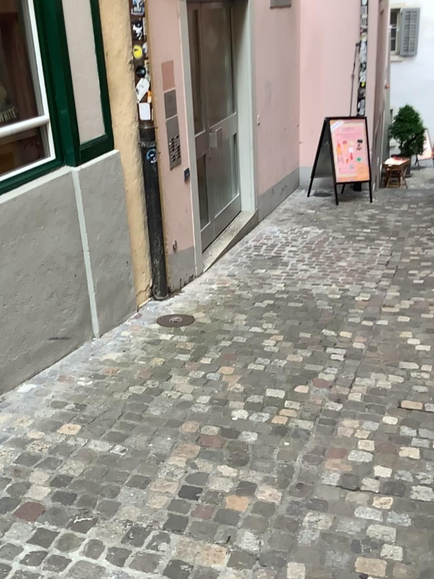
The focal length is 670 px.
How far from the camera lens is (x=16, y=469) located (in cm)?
273

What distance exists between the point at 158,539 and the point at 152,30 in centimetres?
333

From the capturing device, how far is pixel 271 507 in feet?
8.32

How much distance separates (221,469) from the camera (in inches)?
109

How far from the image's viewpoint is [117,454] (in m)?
2.87

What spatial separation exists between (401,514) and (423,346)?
1.84 meters

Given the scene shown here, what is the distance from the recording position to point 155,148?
4678 mm

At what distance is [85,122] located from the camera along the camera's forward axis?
3.93 m

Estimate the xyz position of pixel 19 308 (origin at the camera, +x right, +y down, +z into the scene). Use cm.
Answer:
(-100, 10, 341)

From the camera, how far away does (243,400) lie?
3.42m

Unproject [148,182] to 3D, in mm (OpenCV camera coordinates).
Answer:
(-481, -754, 4708)

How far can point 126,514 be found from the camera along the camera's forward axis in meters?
2.48

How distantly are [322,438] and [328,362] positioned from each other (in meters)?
0.94

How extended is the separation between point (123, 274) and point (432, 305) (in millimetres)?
2264

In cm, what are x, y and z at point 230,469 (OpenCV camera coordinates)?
(6, 74, 278)

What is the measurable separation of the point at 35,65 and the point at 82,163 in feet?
2.03

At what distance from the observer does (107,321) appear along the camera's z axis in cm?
435

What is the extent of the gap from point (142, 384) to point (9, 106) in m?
1.62
